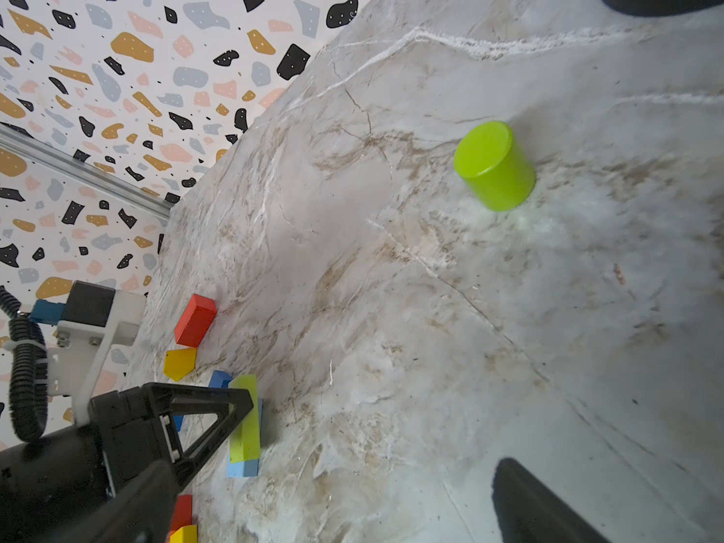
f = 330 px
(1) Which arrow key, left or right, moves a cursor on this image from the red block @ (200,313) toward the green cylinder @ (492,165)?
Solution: right
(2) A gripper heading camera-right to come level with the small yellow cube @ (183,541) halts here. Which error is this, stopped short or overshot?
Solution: overshot
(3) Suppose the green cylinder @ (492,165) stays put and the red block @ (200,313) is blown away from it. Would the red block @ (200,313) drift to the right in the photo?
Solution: no
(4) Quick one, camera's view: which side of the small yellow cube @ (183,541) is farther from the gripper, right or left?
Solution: left
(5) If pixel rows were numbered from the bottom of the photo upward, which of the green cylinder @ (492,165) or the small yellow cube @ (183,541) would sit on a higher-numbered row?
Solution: the green cylinder
